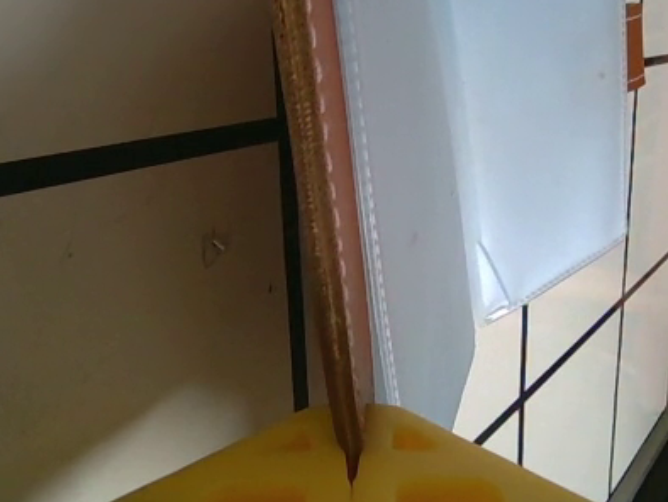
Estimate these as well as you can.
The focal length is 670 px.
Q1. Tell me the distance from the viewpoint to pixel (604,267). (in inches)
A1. 10

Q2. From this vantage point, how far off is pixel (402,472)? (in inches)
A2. 3

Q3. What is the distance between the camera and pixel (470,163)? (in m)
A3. 0.13

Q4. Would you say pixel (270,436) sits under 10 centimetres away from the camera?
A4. Yes.

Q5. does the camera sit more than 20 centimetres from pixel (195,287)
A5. No.

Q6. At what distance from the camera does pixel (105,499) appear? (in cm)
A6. 10

